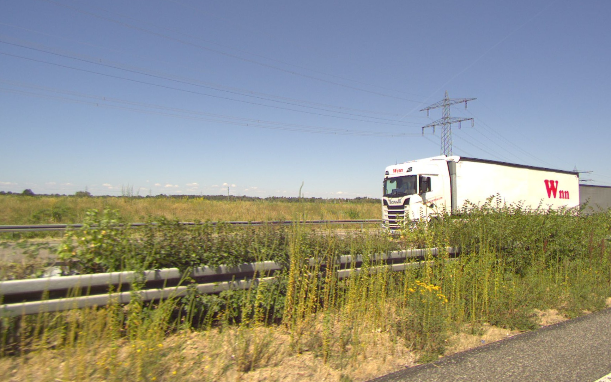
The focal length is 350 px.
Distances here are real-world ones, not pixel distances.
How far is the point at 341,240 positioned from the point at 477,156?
16.9 meters

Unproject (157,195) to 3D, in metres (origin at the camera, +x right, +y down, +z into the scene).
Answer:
(-11.28, 0.31, 26.65)

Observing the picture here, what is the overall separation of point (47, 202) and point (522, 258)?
82.6 ft

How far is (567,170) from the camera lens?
79.1 ft

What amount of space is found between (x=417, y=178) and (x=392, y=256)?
15.6 m

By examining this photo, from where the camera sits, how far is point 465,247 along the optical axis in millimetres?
5817

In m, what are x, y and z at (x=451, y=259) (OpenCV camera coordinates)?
(2.29, 1.04, 5.40)

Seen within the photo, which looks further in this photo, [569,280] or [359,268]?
[569,280]

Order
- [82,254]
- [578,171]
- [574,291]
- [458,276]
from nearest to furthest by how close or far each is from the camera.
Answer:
[82,254] < [458,276] < [574,291] < [578,171]

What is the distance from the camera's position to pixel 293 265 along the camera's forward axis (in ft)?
11.5

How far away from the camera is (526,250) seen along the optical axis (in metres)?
5.97

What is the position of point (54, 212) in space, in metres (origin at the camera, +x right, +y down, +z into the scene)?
(-14.95, 1.22, 20.89)

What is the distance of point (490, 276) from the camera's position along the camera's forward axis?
16.2 ft

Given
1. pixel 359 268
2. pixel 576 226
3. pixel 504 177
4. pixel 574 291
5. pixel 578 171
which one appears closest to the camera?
pixel 359 268

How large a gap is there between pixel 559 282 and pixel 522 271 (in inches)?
22.5

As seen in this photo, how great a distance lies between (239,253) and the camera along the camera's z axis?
3.90 m

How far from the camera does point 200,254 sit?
3.75 meters

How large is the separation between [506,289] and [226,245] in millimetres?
3638

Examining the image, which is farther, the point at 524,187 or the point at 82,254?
the point at 524,187

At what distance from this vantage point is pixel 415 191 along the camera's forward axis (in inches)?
712

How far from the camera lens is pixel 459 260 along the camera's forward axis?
550 cm

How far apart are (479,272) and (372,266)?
1394 mm

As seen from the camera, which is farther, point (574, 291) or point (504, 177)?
point (504, 177)
